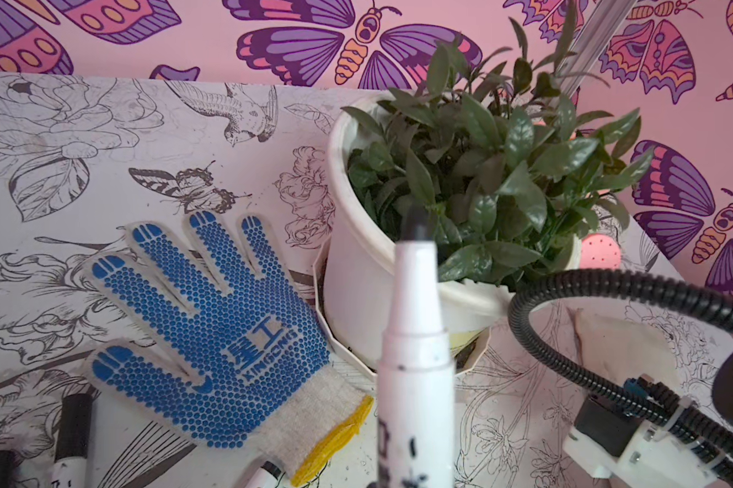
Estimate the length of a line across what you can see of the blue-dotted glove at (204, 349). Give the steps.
True span ≈ 19.0 cm
Edges: (132, 226), (264, 451)
Apparent span = √((264 − 132)² + (451 − 226)²) = 261 px
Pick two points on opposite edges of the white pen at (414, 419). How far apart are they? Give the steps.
True span ≈ 1.2 cm
Edges: (378, 419), (453, 419)
Apparent span = 453 − 378 = 75 px
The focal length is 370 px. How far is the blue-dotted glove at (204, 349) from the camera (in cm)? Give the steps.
Depth = focal length × true span ÷ apparent span = 370 × 19.0 ÷ 261 = 26.9 cm
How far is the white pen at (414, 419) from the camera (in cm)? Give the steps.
Depth = focal length × true span ÷ apparent span = 370 × 1.2 ÷ 75 = 5.9 cm
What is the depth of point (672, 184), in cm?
56.8
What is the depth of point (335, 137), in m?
0.204
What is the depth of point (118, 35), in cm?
34.9
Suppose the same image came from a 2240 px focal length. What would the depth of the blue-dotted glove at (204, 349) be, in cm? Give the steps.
Depth = focal length × true span ÷ apparent span = 2240 × 19.0 ÷ 261 = 163.1 cm
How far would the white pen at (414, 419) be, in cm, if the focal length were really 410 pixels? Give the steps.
Depth = focal length × true span ÷ apparent span = 410 × 1.2 ÷ 75 = 6.6 cm
